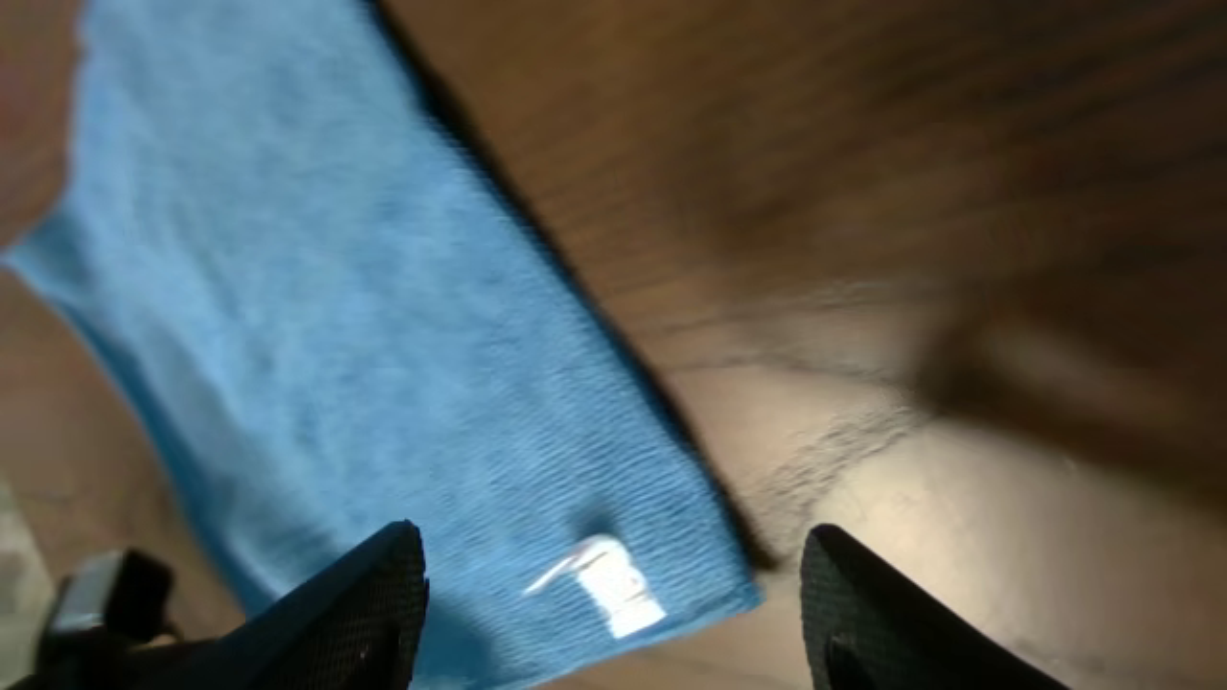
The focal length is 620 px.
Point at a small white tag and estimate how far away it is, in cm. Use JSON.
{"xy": [602, 568], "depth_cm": 16.4}
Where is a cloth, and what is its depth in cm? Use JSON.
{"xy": [369, 365], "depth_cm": 20.5}
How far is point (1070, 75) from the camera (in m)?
0.09
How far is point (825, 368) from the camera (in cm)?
11.7
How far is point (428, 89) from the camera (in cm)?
15.7
